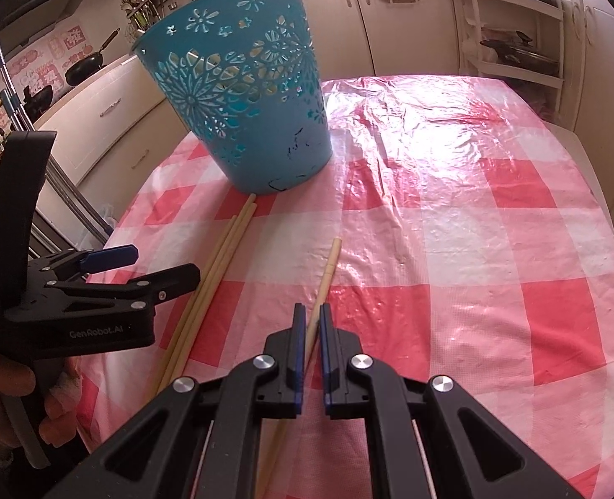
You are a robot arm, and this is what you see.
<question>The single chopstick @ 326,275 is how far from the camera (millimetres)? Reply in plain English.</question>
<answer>I'd estimate 144 millimetres.</answer>
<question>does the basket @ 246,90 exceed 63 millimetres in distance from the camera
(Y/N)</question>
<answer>Y.</answer>
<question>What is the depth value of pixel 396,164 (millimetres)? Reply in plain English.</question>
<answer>It's about 183 millimetres away.</answer>
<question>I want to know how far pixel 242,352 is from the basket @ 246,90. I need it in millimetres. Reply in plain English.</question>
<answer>My estimate is 151 millimetres.</answer>
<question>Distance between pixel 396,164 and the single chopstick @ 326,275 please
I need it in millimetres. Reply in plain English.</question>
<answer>Estimated: 106 millimetres.</answer>
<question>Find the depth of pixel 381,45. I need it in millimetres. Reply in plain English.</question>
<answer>I'd estimate 744 millimetres.</answer>
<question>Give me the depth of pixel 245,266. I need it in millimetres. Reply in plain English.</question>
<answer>165 millimetres.</answer>
